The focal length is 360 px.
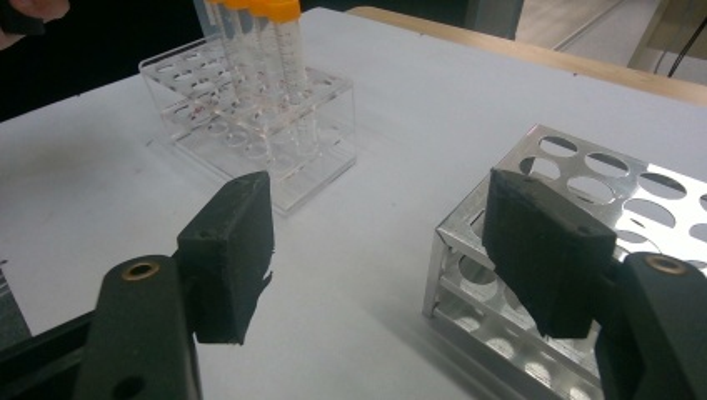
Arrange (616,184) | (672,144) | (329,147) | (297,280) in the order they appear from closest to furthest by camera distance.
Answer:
1. (616,184)
2. (297,280)
3. (329,147)
4. (672,144)

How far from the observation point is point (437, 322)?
198 millimetres

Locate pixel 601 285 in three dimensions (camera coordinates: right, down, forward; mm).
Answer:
(50, 17, 72)

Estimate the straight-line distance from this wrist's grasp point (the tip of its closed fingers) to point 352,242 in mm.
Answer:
129

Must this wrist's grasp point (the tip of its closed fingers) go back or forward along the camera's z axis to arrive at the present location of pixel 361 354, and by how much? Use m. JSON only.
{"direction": "forward", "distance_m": 0.076}

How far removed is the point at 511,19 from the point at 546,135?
1.956m

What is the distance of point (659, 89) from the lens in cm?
39.8

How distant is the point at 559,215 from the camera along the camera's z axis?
0.077m

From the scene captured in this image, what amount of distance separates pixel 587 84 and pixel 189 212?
400 mm

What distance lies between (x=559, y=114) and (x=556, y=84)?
6.1 centimetres

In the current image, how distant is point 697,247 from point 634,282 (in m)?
0.108

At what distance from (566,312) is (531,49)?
0.507 metres

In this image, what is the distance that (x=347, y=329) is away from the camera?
0.649 feet

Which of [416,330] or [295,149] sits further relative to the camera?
[295,149]

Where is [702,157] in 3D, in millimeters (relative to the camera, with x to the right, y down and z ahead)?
(276, -34, 283)

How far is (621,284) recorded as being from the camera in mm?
68

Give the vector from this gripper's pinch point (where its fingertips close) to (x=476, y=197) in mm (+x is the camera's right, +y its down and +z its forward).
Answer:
(47, -10, 50)

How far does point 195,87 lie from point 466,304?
0.759ft

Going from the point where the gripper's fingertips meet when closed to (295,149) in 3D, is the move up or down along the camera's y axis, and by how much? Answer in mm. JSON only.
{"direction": "up", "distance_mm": 46}

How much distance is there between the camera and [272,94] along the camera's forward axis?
0.822 feet

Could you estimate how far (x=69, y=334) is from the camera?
0.204 feet

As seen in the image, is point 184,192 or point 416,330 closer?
point 416,330

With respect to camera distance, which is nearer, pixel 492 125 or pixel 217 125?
pixel 217 125

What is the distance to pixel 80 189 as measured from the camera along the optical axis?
289 millimetres

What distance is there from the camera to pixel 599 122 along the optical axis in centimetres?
32.3

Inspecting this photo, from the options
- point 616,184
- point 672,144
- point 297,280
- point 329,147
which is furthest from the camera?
point 672,144

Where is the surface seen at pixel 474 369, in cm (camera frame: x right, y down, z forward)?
(6.1, 8.4, 18.0)
